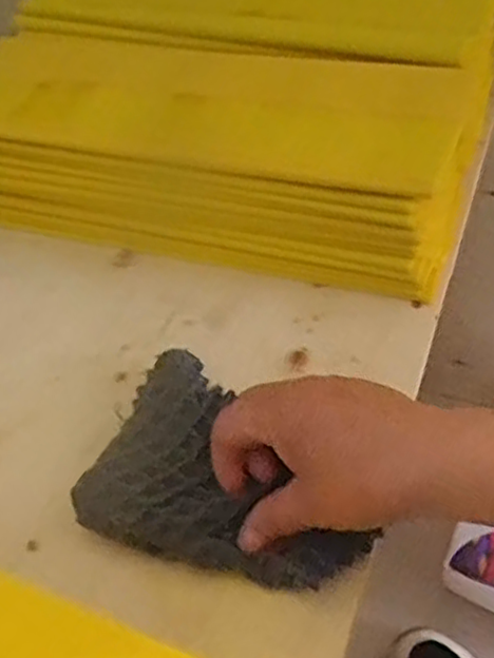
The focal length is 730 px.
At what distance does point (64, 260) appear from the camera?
0.533 metres

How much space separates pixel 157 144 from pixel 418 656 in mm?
523

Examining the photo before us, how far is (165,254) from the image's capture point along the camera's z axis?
20.55 inches

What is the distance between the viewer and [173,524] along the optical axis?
35.0cm

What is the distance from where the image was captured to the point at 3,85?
55.1 cm

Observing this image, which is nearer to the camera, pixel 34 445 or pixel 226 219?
pixel 34 445

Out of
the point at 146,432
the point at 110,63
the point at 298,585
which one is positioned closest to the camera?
the point at 298,585

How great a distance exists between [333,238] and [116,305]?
15.2 centimetres

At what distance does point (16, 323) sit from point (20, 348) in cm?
2.6

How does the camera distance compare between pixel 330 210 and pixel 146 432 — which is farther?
pixel 330 210

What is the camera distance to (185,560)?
1.152 feet

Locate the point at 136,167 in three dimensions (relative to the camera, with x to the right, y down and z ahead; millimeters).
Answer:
(-72, -106, 473)

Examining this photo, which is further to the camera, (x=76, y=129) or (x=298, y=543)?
(x=76, y=129)

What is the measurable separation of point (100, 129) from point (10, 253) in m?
0.123

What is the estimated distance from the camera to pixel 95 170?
49.0 cm

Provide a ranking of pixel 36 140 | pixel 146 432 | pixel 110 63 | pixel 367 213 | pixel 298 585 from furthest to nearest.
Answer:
pixel 110 63 → pixel 36 140 → pixel 367 213 → pixel 146 432 → pixel 298 585

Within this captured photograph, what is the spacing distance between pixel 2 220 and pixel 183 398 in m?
0.254

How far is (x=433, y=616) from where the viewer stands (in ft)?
2.398

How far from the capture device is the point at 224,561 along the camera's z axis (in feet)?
1.147

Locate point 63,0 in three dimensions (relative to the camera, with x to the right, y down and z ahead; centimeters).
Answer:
(-15.6, -28.0, 61.7)

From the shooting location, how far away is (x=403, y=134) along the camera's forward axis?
47.3cm

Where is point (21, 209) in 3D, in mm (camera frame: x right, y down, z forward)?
(-171, -91, 547)

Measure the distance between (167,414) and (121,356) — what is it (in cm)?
8.0
